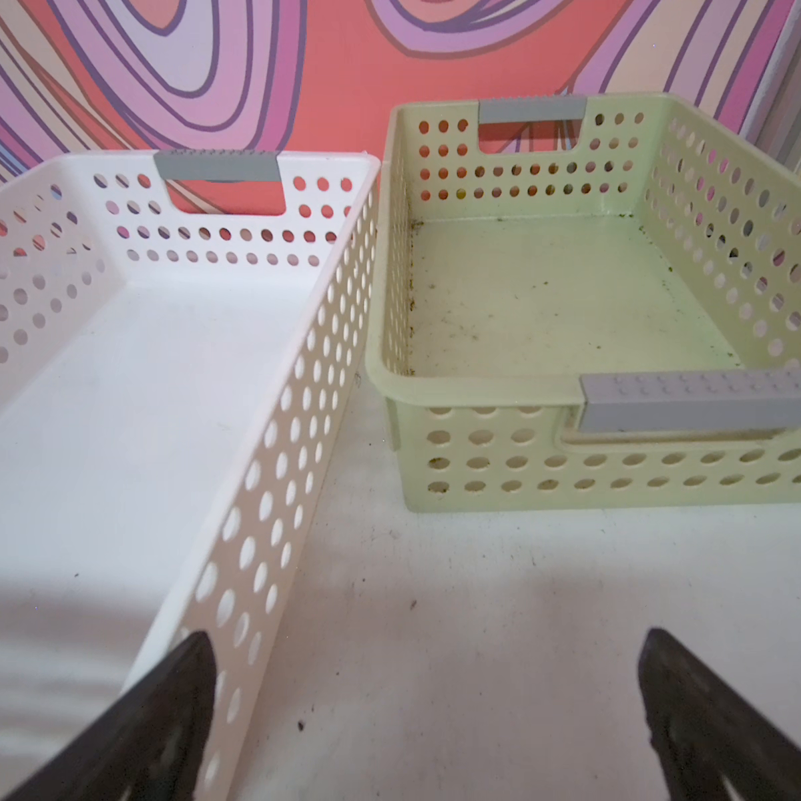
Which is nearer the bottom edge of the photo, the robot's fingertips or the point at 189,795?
The point at 189,795 is nearer the bottom of the photo than the robot's fingertips.

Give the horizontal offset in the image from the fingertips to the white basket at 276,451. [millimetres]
That's 42 millimetres left.

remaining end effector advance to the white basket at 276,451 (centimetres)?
5 centimetres in the pointing direction.

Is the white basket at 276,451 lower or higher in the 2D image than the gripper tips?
In the 2D image, the white basket at 276,451 appears higher than the gripper tips.

